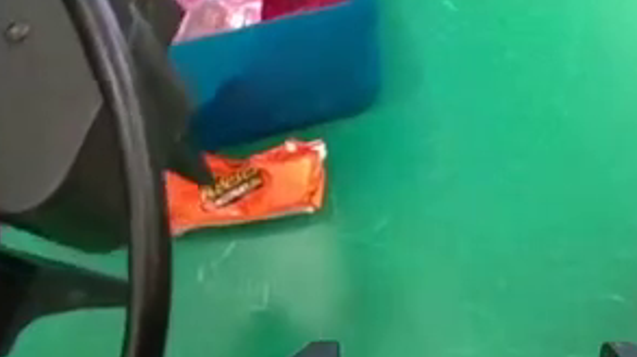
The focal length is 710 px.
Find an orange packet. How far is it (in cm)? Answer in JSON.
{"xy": [272, 186], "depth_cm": 30.5}
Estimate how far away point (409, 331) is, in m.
0.274
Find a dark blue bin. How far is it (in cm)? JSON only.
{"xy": [281, 75], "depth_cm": 31.5}
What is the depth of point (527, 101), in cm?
33.8
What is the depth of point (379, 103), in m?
0.349
